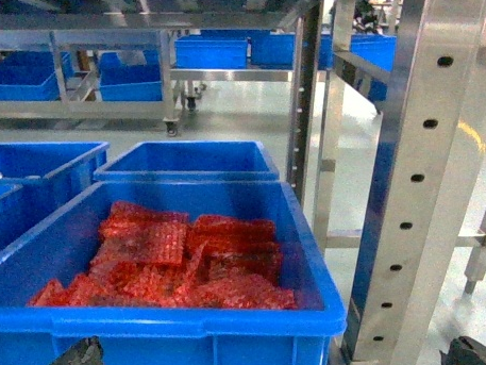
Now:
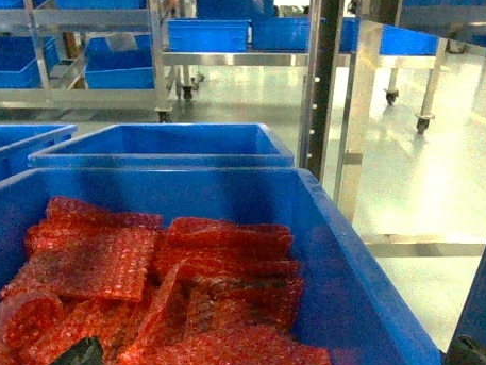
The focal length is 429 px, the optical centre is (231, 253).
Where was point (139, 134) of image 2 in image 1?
[160, 150]
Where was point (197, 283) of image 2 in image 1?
[214, 257]
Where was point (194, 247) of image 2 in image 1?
[211, 234]
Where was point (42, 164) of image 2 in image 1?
[103, 178]
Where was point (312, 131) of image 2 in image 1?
[296, 148]
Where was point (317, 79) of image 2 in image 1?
[299, 111]
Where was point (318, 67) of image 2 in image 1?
[300, 102]
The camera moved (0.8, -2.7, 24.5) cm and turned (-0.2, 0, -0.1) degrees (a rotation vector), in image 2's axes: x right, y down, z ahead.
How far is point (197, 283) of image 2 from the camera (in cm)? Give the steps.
Match in image 1: (214, 257)
Lens distortion: small
With the camera's turn undone = (214, 257) rotated by (0.2, 0, 0.1) degrees = (214, 255)
Parallax in y = 255 - 283 = -28 px
Pixels from centre = 255 - 253 = 2 px
Depth = (focal length * move down - pixels from centre * move ahead) / parallax = (429 * (-2.7) - 2 * 24.5) / (-28) = (-1158.3 - 49) / (-28) = -1207.3 / (-28) = 43.1 cm
